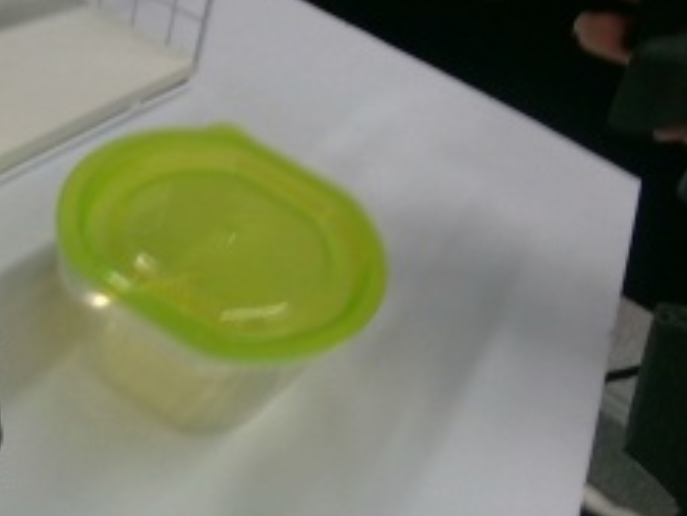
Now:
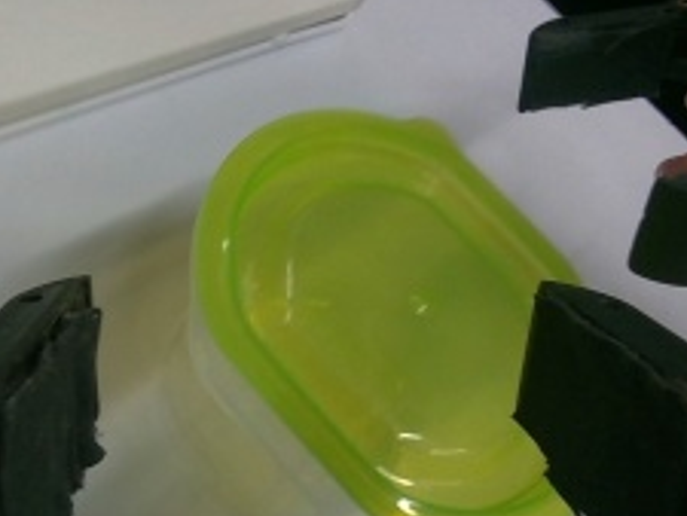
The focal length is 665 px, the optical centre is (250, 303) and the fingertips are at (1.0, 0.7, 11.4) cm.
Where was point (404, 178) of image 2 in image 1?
[208, 163]
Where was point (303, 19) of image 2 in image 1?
[151, 89]
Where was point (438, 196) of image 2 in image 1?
[237, 169]
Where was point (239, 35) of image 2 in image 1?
[100, 109]
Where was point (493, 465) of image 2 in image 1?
[319, 292]
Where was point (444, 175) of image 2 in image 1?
[238, 154]
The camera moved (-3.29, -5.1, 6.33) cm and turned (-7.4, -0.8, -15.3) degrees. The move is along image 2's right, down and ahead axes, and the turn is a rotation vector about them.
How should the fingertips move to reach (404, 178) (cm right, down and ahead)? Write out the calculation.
In image 1: (208, 163)
Lens distortion: small
Corrected for the turn = (208, 163) rotated by (7.4, 0.8, 15.3) degrees = (267, 66)
Shift in x = 267 − 404 = -137 px
Pixels from centre = 267 − 250 = 17 px
Depth = (focal length × move right − pixels from centre × move ahead) ÷ shift = (665 × (-3.29) − 17 × 6.33) ÷ (-137) = (-2187.85 − 107.61) ÷ (-137) = -2295.46 ÷ (-137) = 16.8 cm
Right of the camera = (x − centre x) × depth ÷ focal length = (404 − 250) × 16.8 ÷ 665 = 3.9 cm
Down from the camera = (y − centre y) × depth ÷ focal length = (178 − 303) × 16.8 ÷ 665 = -3.2 cm
Offset = (right, down, depth) − fingertips = (3.9, -3.2, 16.8) − (1.0, 0.7, 11.4) = (2.9, -3.9, 5.4) cm
Between the fingers? no
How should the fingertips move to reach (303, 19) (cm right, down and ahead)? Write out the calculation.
In image 1: (151, 89)
Lens distortion: small
Corrected for the turn = (151, 89) rotated by (7.4, 0.8, 15.3) degrees = (230, -28)
Shift in x = 230 − 303 = -73 px
Pixels from centre = 230 − 250 = -20 px
Depth = (focal length × move right − pixels from centre × move ahead) ÷ shift = (665 × (-3.29) − (-20) × 6.33) ÷ (-73) = (-2187.85 − (-126.6)) ÷ (-73) = -2061.25 ÷ (-73) = 28.2 cm
Right of the camera = (x − centre x) × depth ÷ focal length = (303 − 250) × 28.2 ÷ 665 = 2.2 cm
Down from the camera = (y − centre y) × depth ÷ focal length = (19 − 303) × 28.2 ÷ 665 = -12.0 cm
Offset = (right, down, depth) − fingertips = (2.2, -12.0, 28.2) − (1.0, 0.7, 11.4) = (1.2, -12.7, 16.8) cm
Between the fingers? no
